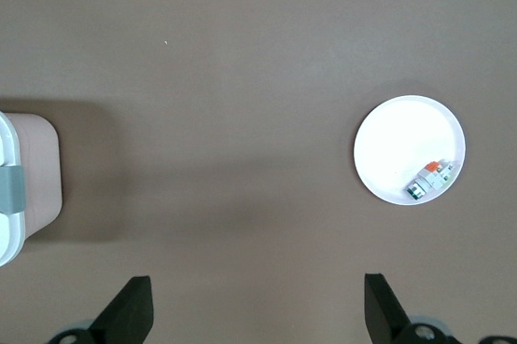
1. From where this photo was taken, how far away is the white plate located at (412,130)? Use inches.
23.9 inches
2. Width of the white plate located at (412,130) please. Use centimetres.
18.5 centimetres
